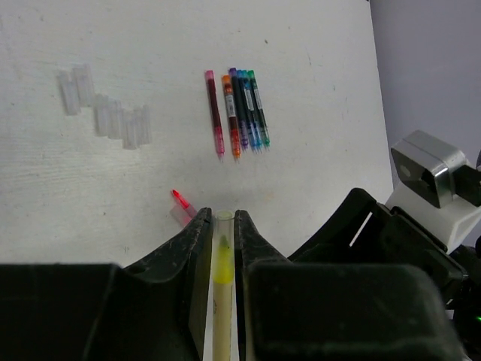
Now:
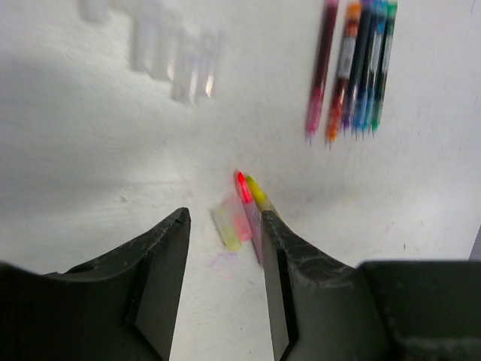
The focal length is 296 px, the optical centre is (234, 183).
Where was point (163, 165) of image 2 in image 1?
[126, 188]
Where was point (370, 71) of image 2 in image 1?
[250, 111]
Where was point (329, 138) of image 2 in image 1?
[236, 156]
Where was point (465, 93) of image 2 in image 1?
[331, 113]
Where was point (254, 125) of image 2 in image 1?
[180, 156]
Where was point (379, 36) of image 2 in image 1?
[247, 90]
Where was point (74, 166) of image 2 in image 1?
[71, 196]
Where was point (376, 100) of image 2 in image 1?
[262, 127]
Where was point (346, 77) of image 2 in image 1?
[234, 117]
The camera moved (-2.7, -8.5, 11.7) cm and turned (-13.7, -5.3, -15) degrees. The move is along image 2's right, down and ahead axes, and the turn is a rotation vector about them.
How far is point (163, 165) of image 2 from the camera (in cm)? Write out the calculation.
In image 1: (126, 188)
Lens distortion: small
Without the rotation = (126, 188) rotated by (13.7, 5.3, 15) degrees = (164, 93)
Parallax in y = 93 − 165 = -72 px
Pixels from centre = 93 − 183 = -90 px
Depth = (focal length × move down − pixels from centre × move ahead) / parallax = (296 × (-8.5) − (-90) × 11.7) / (-72) = (-2516 − (-1053)) / (-72) = -1463 / (-72) = 20.3 cm
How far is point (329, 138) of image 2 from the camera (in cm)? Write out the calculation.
In image 1: (236, 156)
Lens distortion: small
Without the rotation = (236, 156) rotated by (13.7, 5.3, 15) degrees = (281, 87)
Parallax in y = 87 − 138 = -51 px
Pixels from centre = 87 − 183 = -96 px
Depth = (focal length × move down − pixels from centre × move ahead) / parallax = (296 × (-8.5) − (-96) × 11.7) / (-51) = (-2516 − (-1123.2)) / (-51) = -1392.8 / (-51) = 27.3 cm
